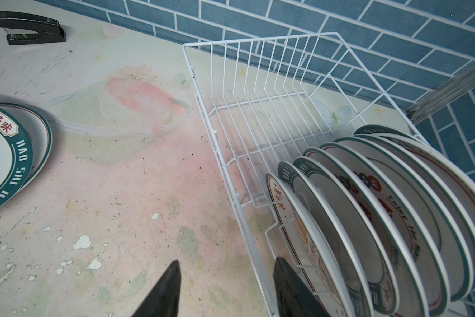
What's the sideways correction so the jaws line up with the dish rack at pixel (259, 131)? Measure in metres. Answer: Estimate: 0.077 metres right.
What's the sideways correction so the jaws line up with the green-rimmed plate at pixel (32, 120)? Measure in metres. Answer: Estimate: 0.321 metres left.
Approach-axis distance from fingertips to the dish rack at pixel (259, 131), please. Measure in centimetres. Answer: 31.3 centimetres along the approach axis.
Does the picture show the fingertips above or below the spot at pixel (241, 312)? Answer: In the picture, the fingertips are above the spot at pixel (241, 312).
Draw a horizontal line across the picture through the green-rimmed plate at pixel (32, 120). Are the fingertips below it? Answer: Yes.
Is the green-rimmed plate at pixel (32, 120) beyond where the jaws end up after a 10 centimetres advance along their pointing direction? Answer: yes
